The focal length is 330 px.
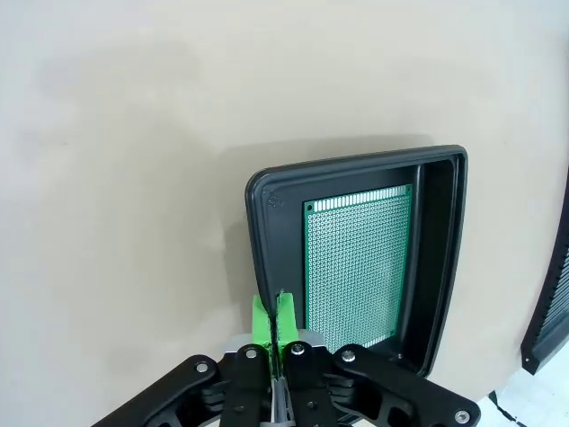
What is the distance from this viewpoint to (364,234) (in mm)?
172

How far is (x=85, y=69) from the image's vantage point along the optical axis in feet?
0.388

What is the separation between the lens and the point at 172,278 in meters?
0.161

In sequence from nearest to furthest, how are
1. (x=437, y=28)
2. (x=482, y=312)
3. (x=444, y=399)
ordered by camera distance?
(x=444, y=399)
(x=437, y=28)
(x=482, y=312)

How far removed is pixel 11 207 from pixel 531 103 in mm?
395

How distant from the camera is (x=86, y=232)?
13.9 centimetres

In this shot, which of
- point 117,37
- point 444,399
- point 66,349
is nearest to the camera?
point 444,399

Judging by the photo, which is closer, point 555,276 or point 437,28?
point 437,28

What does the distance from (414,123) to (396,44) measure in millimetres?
50

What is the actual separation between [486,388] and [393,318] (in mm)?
334

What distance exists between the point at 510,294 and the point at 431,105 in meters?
0.250

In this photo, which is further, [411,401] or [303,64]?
[303,64]

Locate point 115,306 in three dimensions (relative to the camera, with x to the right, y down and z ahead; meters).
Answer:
(-0.090, 0.049, 0.153)

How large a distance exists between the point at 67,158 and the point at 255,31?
0.108m

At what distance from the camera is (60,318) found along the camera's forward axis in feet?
0.469

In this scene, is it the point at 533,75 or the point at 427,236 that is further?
the point at 533,75

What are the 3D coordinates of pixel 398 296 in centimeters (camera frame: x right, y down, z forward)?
(7.5, 5.4, 19.9)

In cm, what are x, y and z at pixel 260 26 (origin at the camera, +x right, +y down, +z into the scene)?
(-1.2, -9.1, 14.1)

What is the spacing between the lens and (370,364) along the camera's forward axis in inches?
3.64

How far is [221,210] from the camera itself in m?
0.160

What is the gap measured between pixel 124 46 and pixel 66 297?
0.129 metres

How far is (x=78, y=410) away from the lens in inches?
6.29

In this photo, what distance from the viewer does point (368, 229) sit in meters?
0.172
